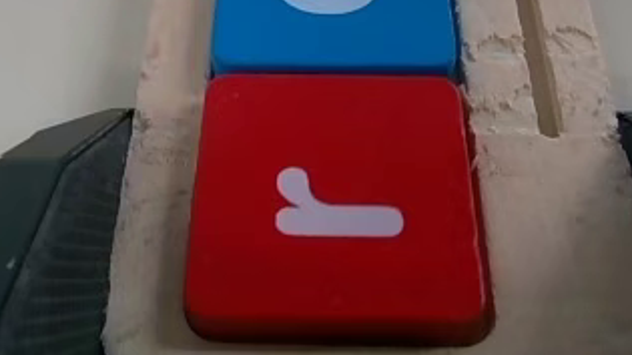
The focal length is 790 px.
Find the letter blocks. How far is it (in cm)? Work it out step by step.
Pixel: (336, 87)
Opposite edges: (201, 122), (468, 122)
Span in the image = 468 - 201 = 267 px
True span ≈ 3.1 cm
Depth = focal length · true span / span in the image = 790 · 3.1 / 267 = 9.2 cm
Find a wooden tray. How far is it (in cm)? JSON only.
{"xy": [560, 265], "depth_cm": 8.7}
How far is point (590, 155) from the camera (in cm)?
9.4
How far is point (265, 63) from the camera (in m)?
0.098
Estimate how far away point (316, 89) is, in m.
0.095
